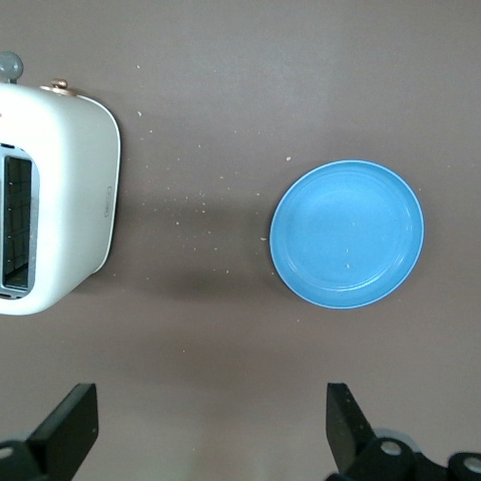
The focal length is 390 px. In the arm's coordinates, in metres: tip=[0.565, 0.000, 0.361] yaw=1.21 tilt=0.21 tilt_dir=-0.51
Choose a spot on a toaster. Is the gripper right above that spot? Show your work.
Toaster: at (65, 180)
Spot straight below the gripper: (237, 210)
Gap right in the picture: about -0.154 m
Gap up in the picture: about 0.063 m
Picture right, in the arm's axes = (cos(yaw), sin(yaw)) = (cos(1.21), sin(1.21)) = (0.353, 0.936)
Picture up, in the arm's axes = (-sin(yaw), cos(yaw)) = (-0.936, 0.353)
Move = gap right * picture right + gap up * picture up = -0.154 * (0.353, 0.936) + 0.063 * (-0.936, 0.353) = (-0.113, -0.122) m
New position = tip + move = (0.565, 0.000) + (-0.113, -0.122) = (0.452, -0.122) m
Length of the move = sqrt((-0.113)^2 + (-0.122)^2) = 0.166 m
Lined up (within 0.02 m)? 0.166 >= 0.02, so no
